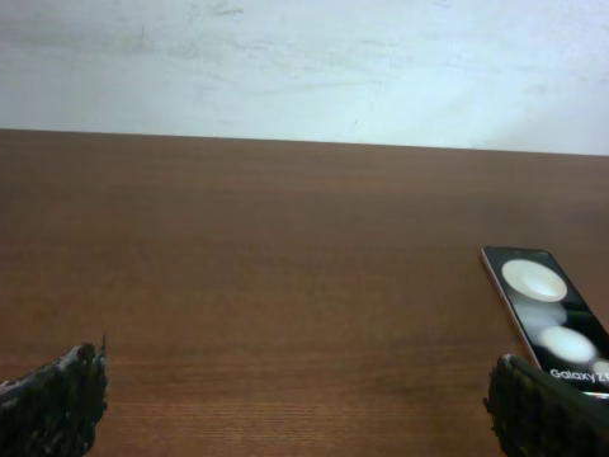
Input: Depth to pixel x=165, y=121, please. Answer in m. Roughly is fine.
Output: 0.59 m
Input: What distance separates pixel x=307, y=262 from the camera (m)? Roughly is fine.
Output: 0.39 m
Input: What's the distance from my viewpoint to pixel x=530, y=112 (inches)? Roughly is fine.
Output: 24 in
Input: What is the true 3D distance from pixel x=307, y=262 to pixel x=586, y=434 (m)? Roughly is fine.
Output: 0.33 m
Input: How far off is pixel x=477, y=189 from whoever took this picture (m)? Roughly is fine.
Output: 0.54 m
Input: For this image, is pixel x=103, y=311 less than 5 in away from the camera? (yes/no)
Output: no
